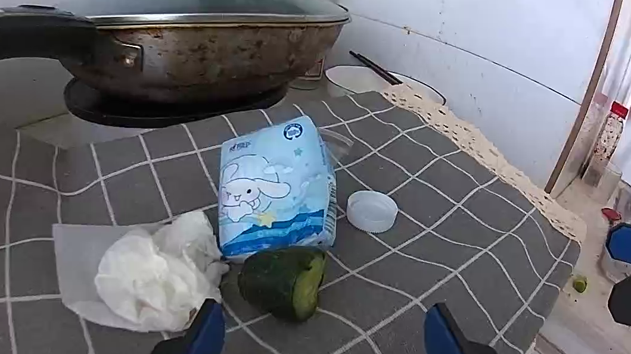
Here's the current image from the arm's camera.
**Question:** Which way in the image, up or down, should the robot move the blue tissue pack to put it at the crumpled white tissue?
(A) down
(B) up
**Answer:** A

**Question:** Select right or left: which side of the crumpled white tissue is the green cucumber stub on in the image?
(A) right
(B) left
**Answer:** A

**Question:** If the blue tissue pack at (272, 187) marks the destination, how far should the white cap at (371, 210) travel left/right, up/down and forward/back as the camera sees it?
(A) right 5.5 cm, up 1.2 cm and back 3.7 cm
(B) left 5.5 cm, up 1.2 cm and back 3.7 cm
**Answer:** B

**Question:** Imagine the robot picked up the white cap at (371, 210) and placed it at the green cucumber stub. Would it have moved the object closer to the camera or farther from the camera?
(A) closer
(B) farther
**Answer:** A

